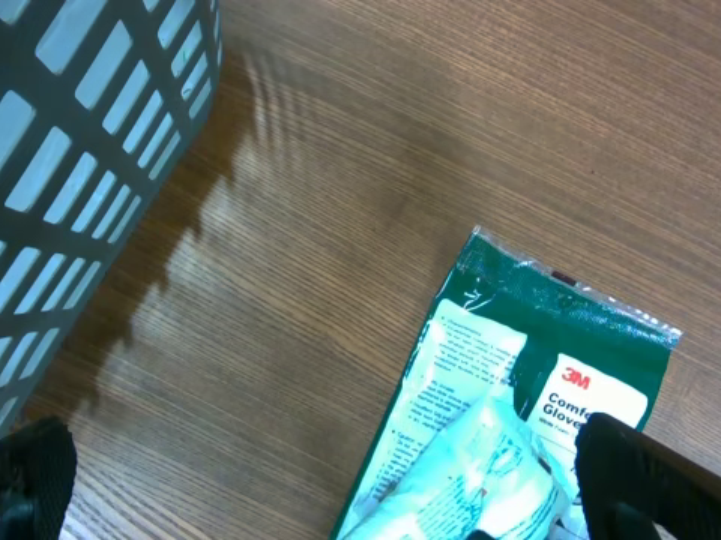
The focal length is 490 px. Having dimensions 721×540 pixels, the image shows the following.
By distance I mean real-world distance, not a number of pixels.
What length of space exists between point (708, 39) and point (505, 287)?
0.709 ft

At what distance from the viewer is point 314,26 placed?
301 mm

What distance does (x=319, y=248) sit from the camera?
28.5 centimetres

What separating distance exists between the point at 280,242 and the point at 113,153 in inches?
4.74

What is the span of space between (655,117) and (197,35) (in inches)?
11.00

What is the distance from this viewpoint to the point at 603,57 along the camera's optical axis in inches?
12.51

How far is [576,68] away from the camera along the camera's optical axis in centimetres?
31.5

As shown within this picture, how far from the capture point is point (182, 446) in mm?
264

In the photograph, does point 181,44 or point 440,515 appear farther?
point 440,515

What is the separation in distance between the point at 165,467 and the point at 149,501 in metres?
0.02

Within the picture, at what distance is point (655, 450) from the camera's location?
0.08 meters

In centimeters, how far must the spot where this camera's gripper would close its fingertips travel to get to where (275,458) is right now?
19.2

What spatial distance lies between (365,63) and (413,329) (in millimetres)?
165

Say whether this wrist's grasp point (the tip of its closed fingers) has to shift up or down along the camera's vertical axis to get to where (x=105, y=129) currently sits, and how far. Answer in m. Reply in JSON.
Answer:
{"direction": "up", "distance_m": 0.082}

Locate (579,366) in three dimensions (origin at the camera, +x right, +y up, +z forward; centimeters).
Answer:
(12.0, -5.4, 27.6)

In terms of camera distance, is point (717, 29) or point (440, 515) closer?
point (440, 515)

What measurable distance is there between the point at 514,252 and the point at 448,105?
9.9 cm

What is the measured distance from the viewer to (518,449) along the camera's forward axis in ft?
0.77

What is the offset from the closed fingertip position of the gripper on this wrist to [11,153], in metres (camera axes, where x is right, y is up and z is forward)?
(-0.083, 0.064, 0.025)

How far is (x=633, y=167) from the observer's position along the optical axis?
0.31 meters

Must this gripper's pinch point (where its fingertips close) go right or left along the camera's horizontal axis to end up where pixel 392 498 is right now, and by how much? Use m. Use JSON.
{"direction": "right", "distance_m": 0.022}

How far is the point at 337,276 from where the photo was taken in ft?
0.93

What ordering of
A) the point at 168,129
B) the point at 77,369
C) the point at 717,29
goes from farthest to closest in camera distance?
the point at 717,29, the point at 77,369, the point at 168,129

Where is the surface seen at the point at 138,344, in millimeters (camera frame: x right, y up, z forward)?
(-126, -42, 268)

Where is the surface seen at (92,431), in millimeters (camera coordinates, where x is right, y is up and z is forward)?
(-149, -90, 260)

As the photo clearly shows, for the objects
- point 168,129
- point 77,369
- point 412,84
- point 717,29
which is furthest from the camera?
point 717,29

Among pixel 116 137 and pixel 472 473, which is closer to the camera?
pixel 116 137
